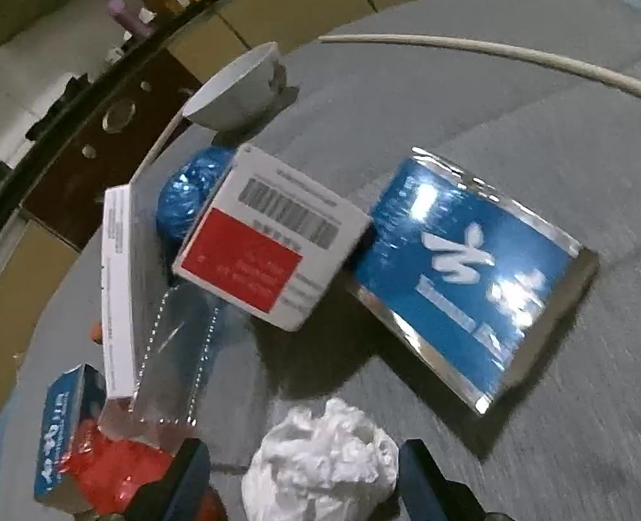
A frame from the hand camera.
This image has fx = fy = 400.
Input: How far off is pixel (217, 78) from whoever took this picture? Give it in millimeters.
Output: approximately 402 mm
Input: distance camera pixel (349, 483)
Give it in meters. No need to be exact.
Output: approximately 0.10 m
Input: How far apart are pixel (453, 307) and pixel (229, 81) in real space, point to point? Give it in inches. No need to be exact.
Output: approximately 15 in
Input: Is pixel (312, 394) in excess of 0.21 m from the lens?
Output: nope
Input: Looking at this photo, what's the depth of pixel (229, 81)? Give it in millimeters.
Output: approximately 396 mm
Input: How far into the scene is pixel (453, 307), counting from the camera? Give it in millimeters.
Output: approximately 102 mm
